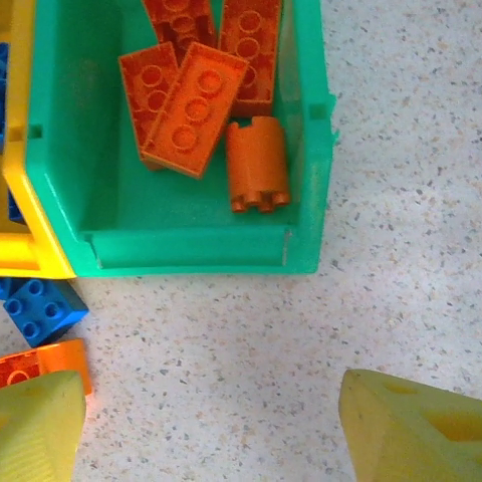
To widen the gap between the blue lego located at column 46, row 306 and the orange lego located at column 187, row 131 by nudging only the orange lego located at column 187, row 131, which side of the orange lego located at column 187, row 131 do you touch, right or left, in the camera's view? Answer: left
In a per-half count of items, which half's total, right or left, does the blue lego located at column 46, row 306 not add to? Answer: right
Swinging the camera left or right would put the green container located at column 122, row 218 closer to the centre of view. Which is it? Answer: left
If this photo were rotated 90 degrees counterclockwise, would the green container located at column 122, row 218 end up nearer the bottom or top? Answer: bottom
